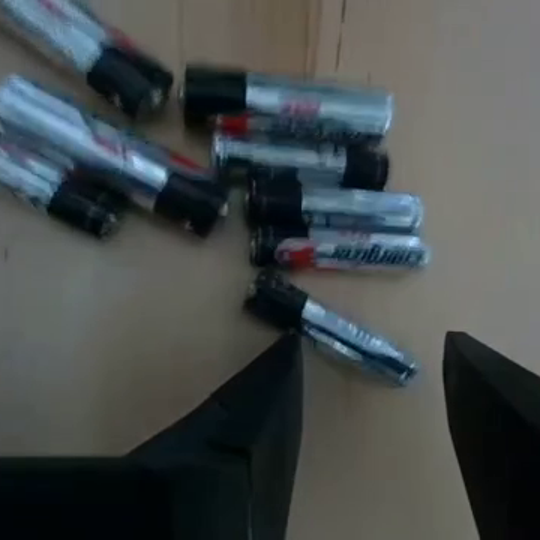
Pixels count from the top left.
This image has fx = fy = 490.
- In an unmirrored copy of the camera image, which side of the dark battery at (318, 164) would the silvery battery at (168, 186) appear on: left or right?
= left
- If a divider is placed between the silvery battery at (168, 186) and the dark battery at (318, 164), on which side of it in the image does the silvery battery at (168, 186) end up, left or right?
= left
